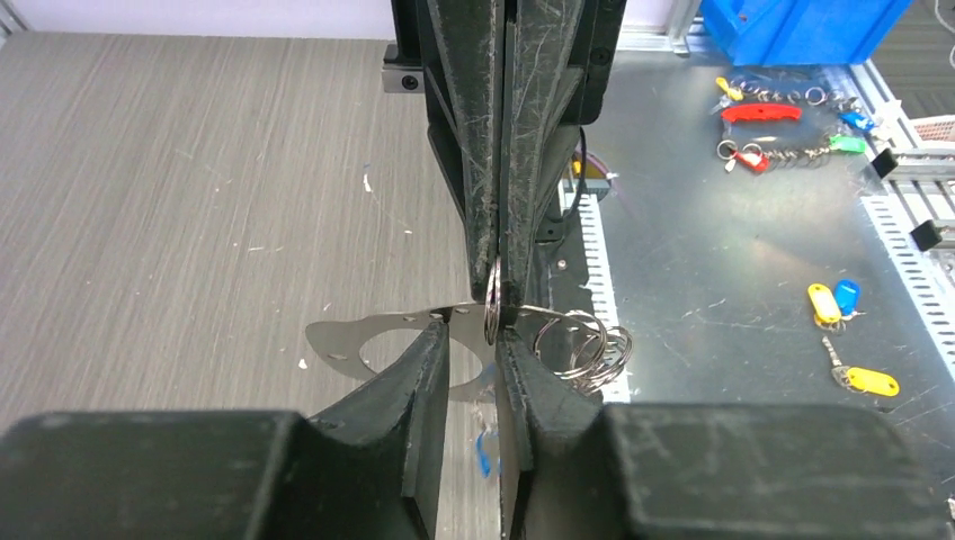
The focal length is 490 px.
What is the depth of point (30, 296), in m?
0.509
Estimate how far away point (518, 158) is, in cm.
11.7
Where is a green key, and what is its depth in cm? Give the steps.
Location: (844, 143)
Edges: (830, 141), (866, 146)
Apparent span = √((866 - 830)² + (146 - 141)²) = 36 px
Real span ≈ 4.8 cm
Distance from the camera = focal length · real span / apparent span = 490 · 4.8 / 36 = 65.3 cm
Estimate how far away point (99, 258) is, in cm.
53.4
